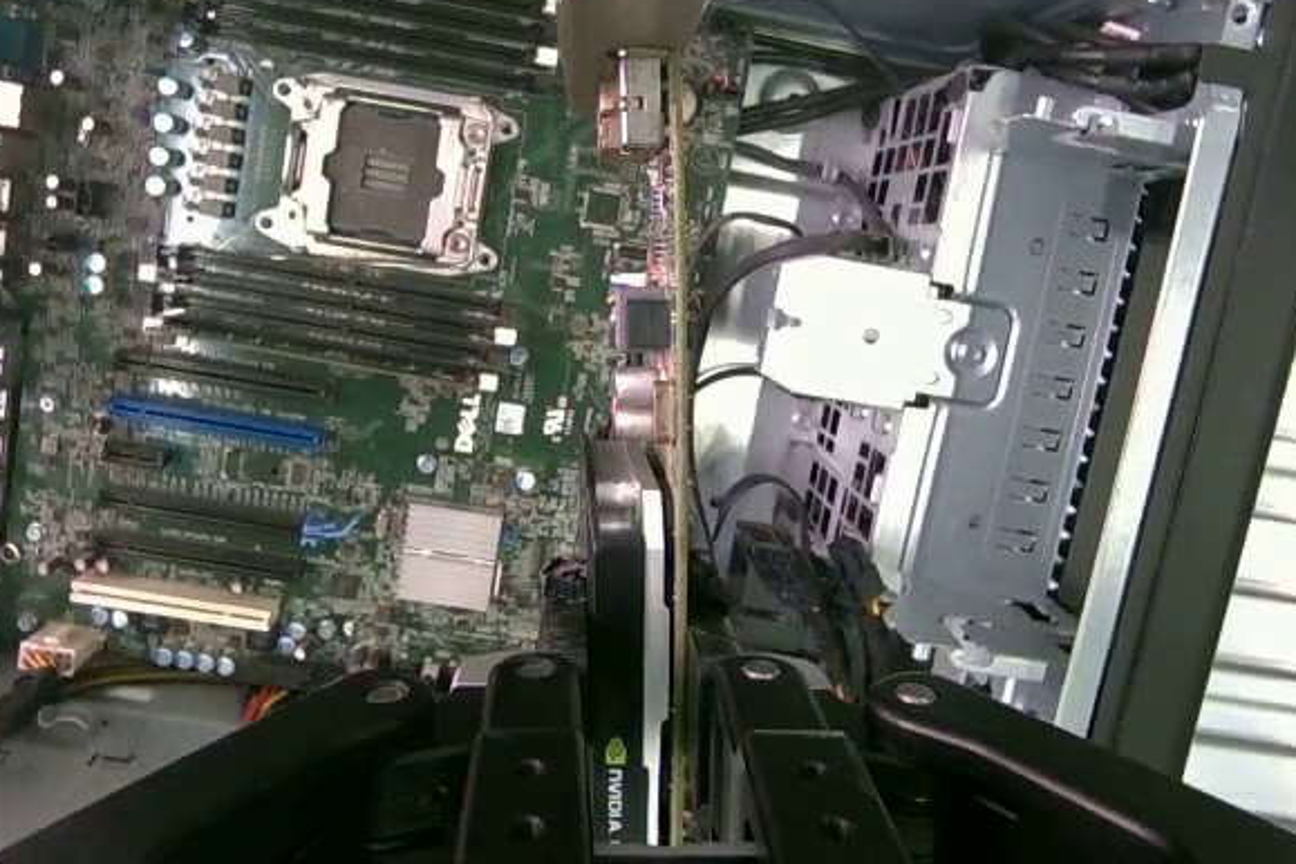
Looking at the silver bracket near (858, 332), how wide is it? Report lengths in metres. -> Around 0.048 metres, I'd say.
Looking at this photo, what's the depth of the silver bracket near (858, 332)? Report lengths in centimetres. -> It's 30.4 centimetres away.
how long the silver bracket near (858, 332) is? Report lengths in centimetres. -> It comes to about 8.3 centimetres.
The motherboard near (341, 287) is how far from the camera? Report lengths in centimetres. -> I'd estimate 37.4 centimetres.
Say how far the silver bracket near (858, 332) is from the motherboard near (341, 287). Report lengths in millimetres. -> The distance is about 211 millimetres.
